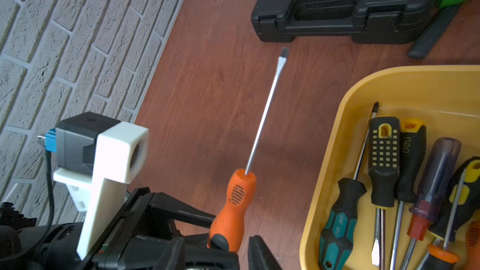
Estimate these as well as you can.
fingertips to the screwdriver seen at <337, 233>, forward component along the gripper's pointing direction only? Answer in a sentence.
Counting only the direction the gripper points, the screwdriver seen at <337, 233> is ahead of the jaw tips by 8.4 cm.
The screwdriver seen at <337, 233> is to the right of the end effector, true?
Yes
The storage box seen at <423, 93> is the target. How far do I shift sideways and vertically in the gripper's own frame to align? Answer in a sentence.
The in-plane displacement from the gripper axis to the storage box seen at <423, 93> amounts to 22.7 cm to the right and 4.2 cm up.
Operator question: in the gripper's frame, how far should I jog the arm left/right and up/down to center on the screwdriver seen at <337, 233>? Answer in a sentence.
Aligning the claw with the screwdriver seen at <337, 233> in the gripper frame takes 13.5 cm to the right and 9.2 cm down.
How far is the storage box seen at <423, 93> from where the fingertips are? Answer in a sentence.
The storage box seen at <423, 93> sits 27.3 cm from the gripper's fingertips.
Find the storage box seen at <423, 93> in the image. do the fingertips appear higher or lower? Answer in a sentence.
In the image, the fingertips appear lower than the storage box seen at <423, 93>.
